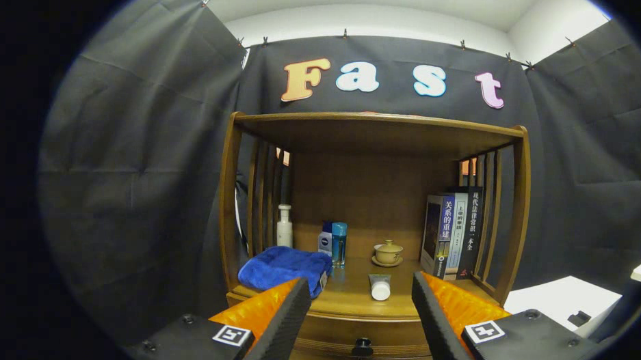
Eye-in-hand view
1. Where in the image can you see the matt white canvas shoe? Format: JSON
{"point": null}
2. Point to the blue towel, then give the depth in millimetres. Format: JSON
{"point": [284, 266], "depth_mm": 450}
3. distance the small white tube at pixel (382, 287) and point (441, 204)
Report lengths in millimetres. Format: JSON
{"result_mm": 267}
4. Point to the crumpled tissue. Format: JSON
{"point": null}
